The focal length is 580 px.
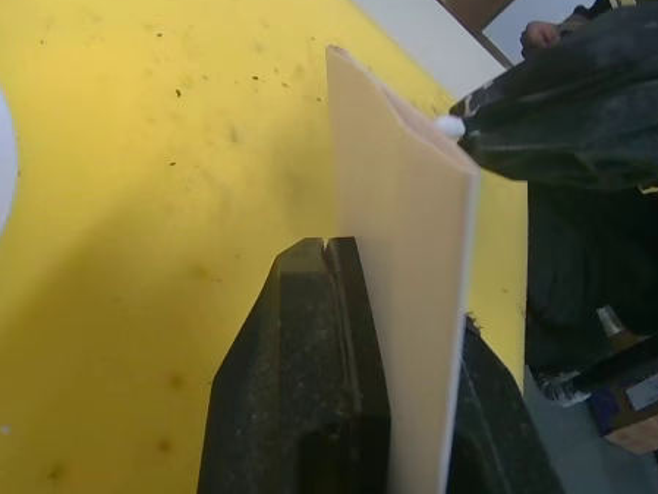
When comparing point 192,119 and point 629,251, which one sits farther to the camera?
point 629,251

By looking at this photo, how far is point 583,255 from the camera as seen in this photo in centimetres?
94.0

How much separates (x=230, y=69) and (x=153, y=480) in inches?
6.07

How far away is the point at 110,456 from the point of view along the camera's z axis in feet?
0.38

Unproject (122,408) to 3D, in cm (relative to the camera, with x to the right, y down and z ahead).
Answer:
(-4.4, 3.4, 12.1)

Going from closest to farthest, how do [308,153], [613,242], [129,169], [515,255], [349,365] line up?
1. [349,365]
2. [129,169]
3. [308,153]
4. [515,255]
5. [613,242]

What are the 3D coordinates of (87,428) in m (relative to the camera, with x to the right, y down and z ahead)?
(-0.048, 0.036, 0.114)

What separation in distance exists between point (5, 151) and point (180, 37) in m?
0.10

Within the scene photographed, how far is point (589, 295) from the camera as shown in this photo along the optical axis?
96.3cm

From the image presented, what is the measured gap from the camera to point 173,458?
0.403 ft

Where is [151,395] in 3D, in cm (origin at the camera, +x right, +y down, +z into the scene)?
(-3.9, 3.3, 12.7)

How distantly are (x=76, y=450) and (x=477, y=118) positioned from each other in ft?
0.32

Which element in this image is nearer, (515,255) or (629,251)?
(515,255)

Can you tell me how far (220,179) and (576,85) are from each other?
0.370ft

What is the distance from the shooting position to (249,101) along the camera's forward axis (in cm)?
21.4

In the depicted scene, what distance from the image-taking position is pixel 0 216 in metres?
0.12

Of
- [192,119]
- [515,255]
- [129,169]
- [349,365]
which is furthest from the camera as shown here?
[515,255]

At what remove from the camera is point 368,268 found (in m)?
0.08

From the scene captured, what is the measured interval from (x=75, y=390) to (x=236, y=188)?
0.281ft

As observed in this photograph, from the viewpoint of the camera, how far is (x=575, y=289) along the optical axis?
3.123 ft

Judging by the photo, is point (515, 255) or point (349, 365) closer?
point (349, 365)

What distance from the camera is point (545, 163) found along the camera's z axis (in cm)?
10.0
